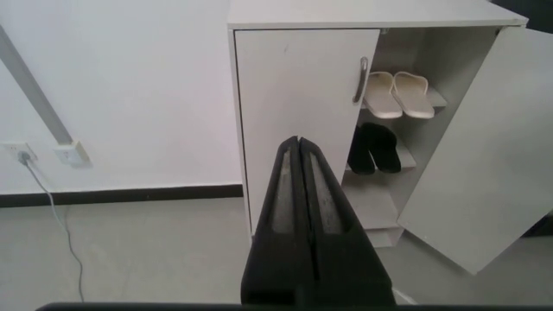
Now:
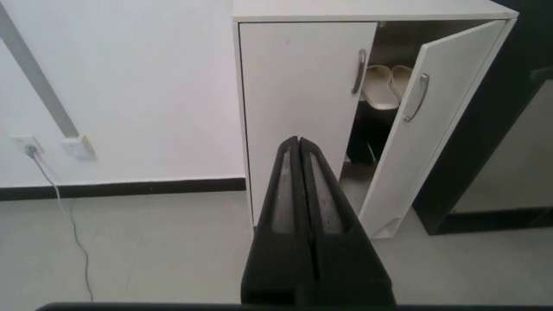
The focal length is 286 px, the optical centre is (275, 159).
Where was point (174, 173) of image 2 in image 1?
[171, 180]
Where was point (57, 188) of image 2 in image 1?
[51, 195]
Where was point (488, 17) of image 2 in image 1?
[498, 23]
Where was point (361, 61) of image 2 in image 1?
[363, 69]
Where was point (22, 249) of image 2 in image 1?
[14, 258]
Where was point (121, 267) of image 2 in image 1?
[116, 277]
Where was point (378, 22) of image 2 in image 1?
[380, 29]
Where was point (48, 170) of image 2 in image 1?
[42, 177]
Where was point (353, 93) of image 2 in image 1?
[355, 102]
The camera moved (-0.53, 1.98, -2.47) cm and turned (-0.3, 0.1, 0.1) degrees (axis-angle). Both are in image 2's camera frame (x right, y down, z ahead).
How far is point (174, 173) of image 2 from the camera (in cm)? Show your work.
Match in image 1: (171, 180)
Lens distortion: small
Without the rotation = (171, 180) rotated by (0.3, -0.1, -0.1) degrees = (171, 179)
Shift in y = 179 - 173 = 6 px, too small to triangulate
Depth by eye ≈ 108.5 cm
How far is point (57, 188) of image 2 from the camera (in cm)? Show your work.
Match in image 1: (51, 195)
Lens distortion: small
Without the rotation = (51, 195) rotated by (0.3, -0.1, -0.1) degrees = (50, 194)
Shift in x = 50 - 57 = -7 px, too small to triangulate
Depth by eye ≈ 107.8 cm
